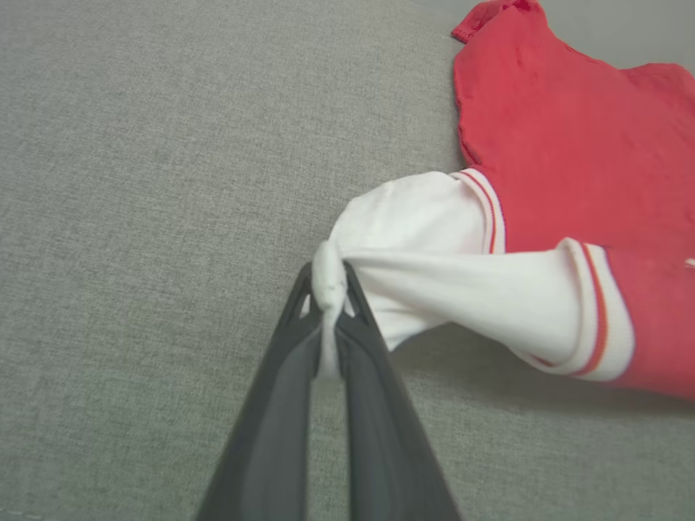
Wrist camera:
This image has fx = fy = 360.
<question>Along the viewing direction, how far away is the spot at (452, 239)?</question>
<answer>0.152 m</answer>
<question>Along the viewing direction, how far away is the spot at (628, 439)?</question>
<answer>0.165 m</answer>
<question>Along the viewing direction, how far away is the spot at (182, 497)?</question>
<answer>0.117 m</answer>
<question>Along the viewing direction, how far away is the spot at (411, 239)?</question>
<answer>0.143 m</answer>
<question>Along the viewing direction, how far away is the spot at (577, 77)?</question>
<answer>0.317 m</answer>
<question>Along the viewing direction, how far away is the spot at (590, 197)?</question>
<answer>0.230 m</answer>
